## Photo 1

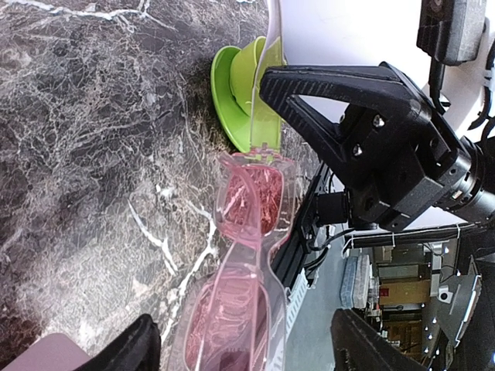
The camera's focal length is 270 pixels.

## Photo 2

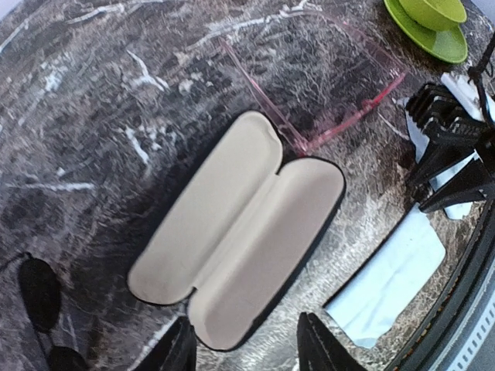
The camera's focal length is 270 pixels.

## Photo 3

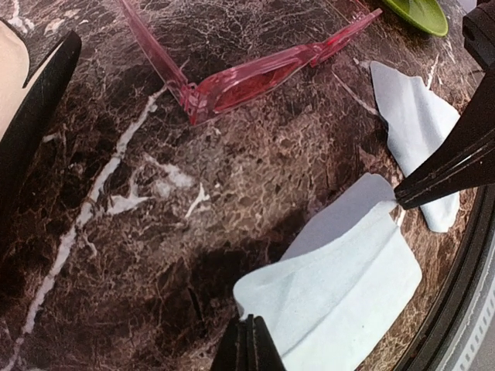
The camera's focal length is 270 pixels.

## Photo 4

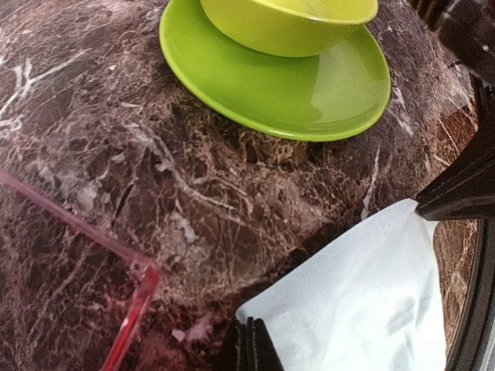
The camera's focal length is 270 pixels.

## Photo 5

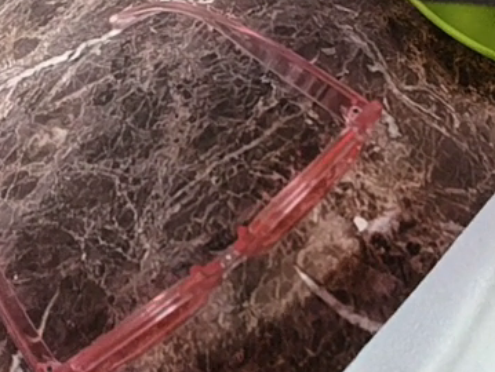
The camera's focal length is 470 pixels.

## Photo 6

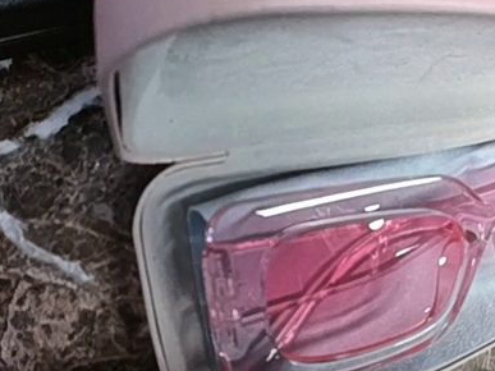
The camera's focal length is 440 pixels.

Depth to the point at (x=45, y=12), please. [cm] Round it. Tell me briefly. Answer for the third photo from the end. Somewhere near 14 cm.
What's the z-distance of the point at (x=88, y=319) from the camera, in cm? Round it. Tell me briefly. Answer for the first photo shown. Depth: 14 cm.
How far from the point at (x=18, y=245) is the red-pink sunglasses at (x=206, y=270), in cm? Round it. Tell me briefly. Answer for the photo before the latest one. Roughly 8 cm in a straight line.
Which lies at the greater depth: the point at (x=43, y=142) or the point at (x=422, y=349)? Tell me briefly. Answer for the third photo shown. Farther: the point at (x=422, y=349)
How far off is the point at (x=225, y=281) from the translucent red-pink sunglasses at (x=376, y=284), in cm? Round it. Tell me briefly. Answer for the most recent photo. Straight line: 4 cm.
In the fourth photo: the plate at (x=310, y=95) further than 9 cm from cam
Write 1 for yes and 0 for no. 1
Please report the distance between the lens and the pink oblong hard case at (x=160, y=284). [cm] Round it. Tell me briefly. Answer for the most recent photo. 9 cm from the camera.
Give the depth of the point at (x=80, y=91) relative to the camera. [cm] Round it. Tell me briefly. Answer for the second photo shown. Around 23 cm.
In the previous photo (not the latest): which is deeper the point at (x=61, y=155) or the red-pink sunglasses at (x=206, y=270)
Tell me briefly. The farther one is the point at (x=61, y=155).
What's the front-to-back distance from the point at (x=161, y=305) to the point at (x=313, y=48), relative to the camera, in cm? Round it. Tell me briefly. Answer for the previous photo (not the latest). About 5 cm.
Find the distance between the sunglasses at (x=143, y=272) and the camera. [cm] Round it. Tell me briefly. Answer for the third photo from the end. Estimated at 11 cm.
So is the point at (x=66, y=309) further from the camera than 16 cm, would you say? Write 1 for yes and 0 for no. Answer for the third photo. 0
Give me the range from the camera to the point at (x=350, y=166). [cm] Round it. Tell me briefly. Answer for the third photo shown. Somewhere near 15 cm.
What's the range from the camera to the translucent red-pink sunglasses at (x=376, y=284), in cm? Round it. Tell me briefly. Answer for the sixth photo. I'd say 10 cm.
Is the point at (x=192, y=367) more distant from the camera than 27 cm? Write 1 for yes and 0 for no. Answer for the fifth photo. 0
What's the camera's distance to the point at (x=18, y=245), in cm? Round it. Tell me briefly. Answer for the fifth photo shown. 19 cm, roughly.
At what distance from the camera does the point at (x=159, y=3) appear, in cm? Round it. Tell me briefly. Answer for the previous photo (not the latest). About 24 cm.
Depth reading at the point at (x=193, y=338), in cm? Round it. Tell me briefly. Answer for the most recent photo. Its depth is about 9 cm.
